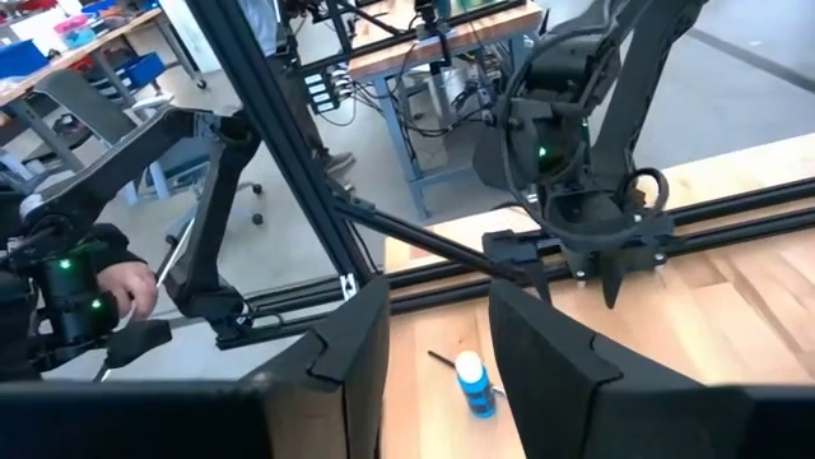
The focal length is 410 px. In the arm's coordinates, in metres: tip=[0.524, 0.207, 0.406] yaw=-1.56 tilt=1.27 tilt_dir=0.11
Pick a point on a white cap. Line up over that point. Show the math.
White cap: pixel (467, 361)
Where the gripper would land: below the picture
Gap right in the picture ≈ -0.043 m
Gap up in the picture ≈ 0.184 m
Picture right, in the arm's axes = (cos(yaw), sin(yaw)) = (cos(-1.56), sin(-1.56)) = (0.011, -1.000)
Picture up, in the arm's axes = (-sin(yaw), cos(yaw)) = (1.000, 0.011)
Move = gap right × picture right + gap up × picture up = -0.043 × (0.011, -1.000) + 0.184 × (1.000, 0.011) = (0.184, 0.045) m
Target = tip + move = (0.524, 0.207) + (0.184, 0.045) = (0.708, 0.252) m
Length of the move = √(0.184² + 0.045²) = 0.189 m
Lined up already (within 0.02 m)? 0.189 ≥ 0.02, so no
